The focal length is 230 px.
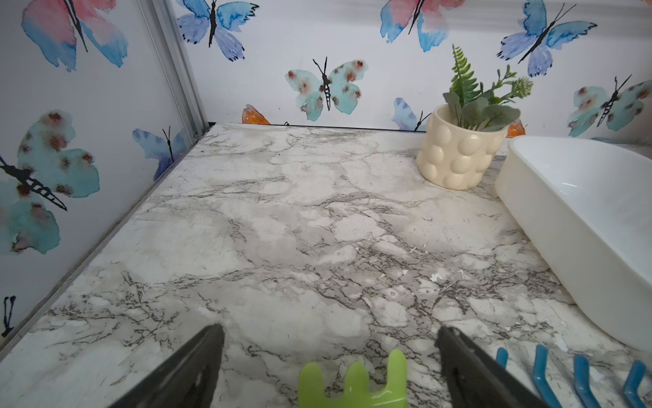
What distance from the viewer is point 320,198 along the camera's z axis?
30.0 centimetres

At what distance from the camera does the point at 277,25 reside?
383 mm

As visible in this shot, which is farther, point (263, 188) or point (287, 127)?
point (287, 127)

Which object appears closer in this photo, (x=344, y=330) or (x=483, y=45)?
(x=344, y=330)

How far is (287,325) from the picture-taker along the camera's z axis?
0.617 feet

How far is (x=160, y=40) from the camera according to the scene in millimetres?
377

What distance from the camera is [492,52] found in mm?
402

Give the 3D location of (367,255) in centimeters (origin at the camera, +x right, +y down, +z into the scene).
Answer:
(4.0, 4.6, 24.0)

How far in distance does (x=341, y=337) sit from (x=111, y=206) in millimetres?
366

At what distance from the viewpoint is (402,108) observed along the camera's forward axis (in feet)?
1.54

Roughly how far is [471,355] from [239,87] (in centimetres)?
50.1

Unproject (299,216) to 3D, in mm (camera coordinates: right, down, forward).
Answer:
(-36, 9, 277)

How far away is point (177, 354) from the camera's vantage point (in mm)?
75

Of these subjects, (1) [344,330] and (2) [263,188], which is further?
(2) [263,188]

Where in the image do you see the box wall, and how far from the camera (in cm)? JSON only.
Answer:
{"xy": [582, 219], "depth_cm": 19.3}

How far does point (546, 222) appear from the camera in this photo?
23.0cm

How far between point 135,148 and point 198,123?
0.418ft

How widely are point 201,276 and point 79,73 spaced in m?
0.30
